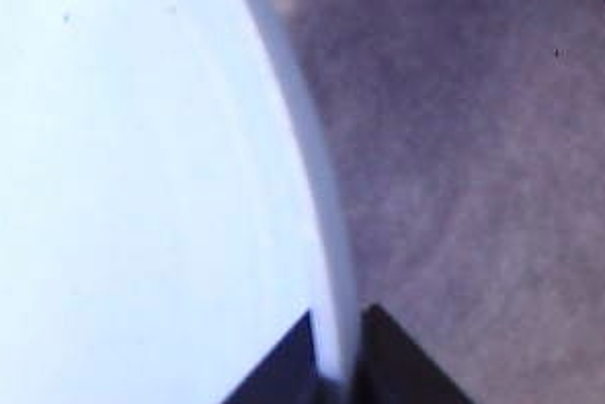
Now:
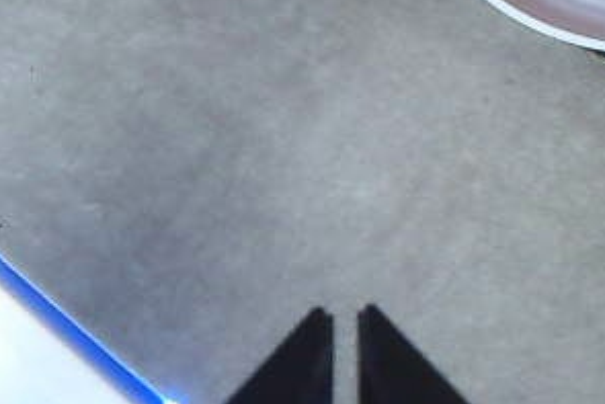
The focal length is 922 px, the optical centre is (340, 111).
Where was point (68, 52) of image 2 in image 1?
hidden
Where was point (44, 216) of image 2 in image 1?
hidden
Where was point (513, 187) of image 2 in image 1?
[571, 183]
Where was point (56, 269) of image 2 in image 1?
hidden
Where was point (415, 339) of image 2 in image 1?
[466, 381]
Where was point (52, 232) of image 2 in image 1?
hidden
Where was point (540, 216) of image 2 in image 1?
out of view
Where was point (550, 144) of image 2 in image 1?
out of view
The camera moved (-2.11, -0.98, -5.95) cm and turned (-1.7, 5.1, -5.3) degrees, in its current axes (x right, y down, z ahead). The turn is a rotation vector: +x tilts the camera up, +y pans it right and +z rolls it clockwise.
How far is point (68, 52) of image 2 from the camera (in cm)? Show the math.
Match in image 1: hidden, so can't triangulate
Estimated depth ≈ 41.8 cm
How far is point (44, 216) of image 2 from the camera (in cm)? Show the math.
Match in image 1: hidden, so can't triangulate
Estimated depth ≈ 40.1 cm
